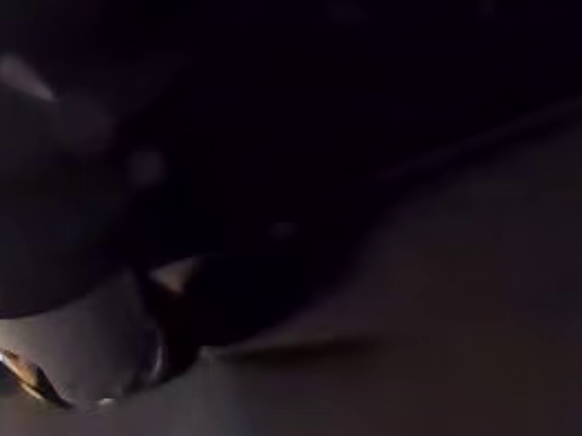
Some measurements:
Please tell me whether the surface at (446, 302) or the surface at (84, 210) is farther from the camera. surface at (446, 302)
Please tell me whether the surface at (159, 60) or the surface at (468, 291) is farther from the camera. surface at (468, 291)
What's the camera depth reading for the surface at (351, 410)? [cm] 10
Is the camera more than 6.5 centimetres away from the surface at (78, 338)? yep
How far apart, point to point, are the surface at (446, 302) and the surface at (351, 410)? [cm] 2
Could you estimate how far the surface at (446, 285) is from the camera? [cm] 10
What distance separates the surface at (78, 338) from the surface at (84, 210)? [cm] 3
